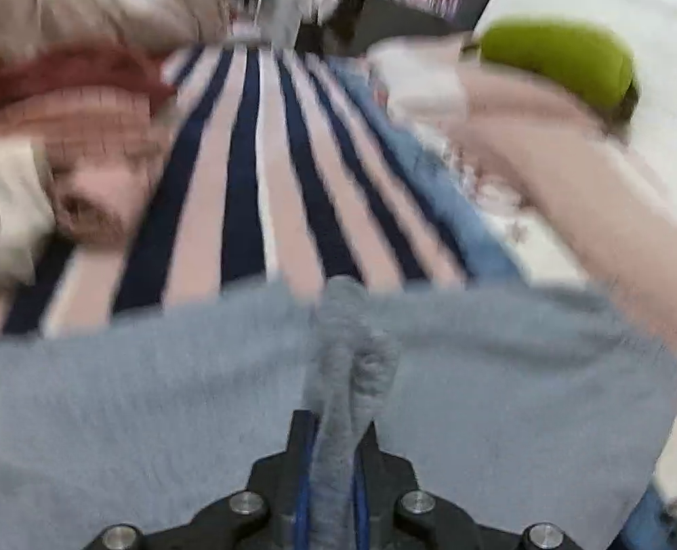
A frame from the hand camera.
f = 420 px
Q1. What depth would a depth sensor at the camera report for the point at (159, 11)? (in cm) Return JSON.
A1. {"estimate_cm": 71.4}

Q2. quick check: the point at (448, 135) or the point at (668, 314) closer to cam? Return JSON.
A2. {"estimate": "point at (668, 314)"}

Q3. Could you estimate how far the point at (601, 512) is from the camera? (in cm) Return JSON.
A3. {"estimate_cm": 16.6}

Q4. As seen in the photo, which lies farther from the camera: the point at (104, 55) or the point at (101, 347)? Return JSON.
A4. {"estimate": "point at (104, 55)"}

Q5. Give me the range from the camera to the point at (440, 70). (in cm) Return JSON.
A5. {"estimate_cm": 78.3}

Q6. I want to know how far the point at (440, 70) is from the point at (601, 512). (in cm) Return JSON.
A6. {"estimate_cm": 83.7}

